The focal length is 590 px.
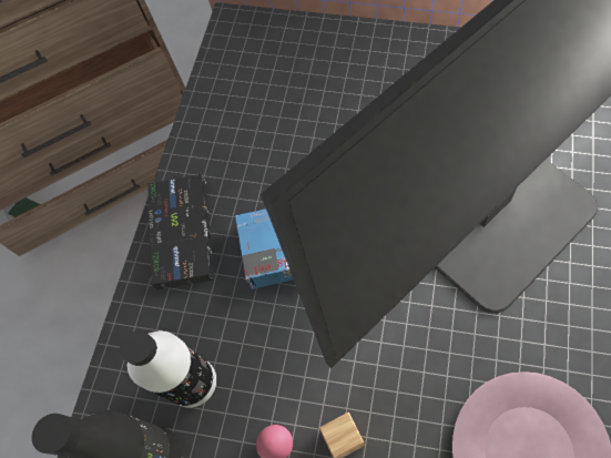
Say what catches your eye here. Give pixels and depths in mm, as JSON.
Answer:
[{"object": "ball", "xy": [274, 444], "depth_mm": 633}, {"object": "plate", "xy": [532, 456], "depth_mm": 626}, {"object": "bottle", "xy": [167, 367], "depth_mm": 580}]

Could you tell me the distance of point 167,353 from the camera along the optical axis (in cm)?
58.0

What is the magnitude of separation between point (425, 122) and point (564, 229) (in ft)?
1.550

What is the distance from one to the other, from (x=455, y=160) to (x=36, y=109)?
3.870ft

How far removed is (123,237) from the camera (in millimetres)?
1748

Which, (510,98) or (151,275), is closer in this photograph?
(510,98)

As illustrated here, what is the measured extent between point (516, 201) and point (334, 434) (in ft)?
1.227

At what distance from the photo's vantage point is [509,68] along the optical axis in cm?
37.7

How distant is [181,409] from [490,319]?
382 millimetres

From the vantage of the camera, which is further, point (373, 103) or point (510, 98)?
point (510, 98)

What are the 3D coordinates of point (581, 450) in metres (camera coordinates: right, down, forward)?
(0.302, 0.243, 0.619)

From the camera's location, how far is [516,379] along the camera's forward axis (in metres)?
0.652

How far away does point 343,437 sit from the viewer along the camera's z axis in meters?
0.630

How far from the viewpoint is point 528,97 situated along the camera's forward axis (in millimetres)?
452

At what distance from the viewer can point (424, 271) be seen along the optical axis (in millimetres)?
609

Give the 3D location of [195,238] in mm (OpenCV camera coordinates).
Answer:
(-139, 13, 768)

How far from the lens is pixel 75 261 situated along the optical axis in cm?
173.3

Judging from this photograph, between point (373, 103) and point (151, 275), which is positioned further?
point (151, 275)
